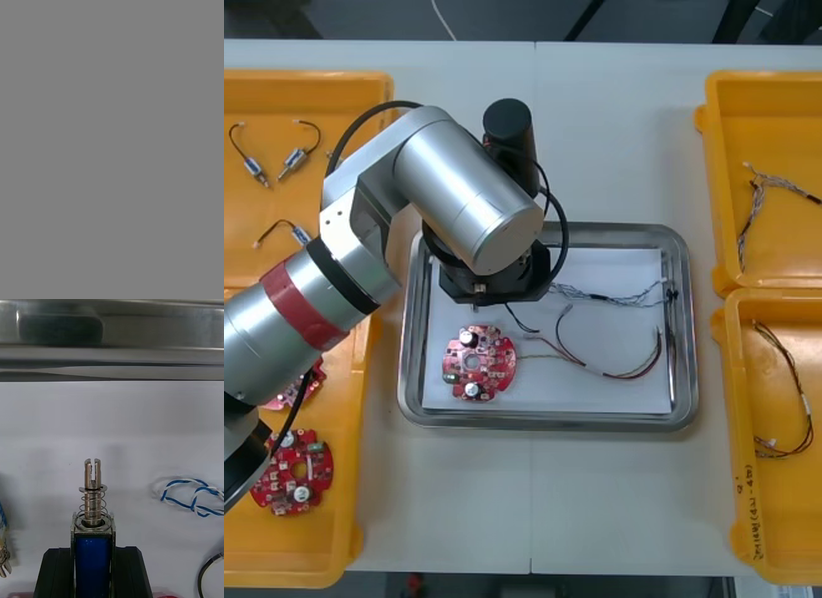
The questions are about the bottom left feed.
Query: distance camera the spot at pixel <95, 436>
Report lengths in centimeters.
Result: 10.7
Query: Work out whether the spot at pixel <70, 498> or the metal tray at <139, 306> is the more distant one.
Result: spot at pixel <70, 498>
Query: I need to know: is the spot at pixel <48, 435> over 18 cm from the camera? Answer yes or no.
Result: no
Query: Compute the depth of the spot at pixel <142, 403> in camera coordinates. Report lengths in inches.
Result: 4.1
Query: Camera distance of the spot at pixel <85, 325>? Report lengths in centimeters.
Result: 6.4
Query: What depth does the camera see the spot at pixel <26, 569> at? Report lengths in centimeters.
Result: 12.8
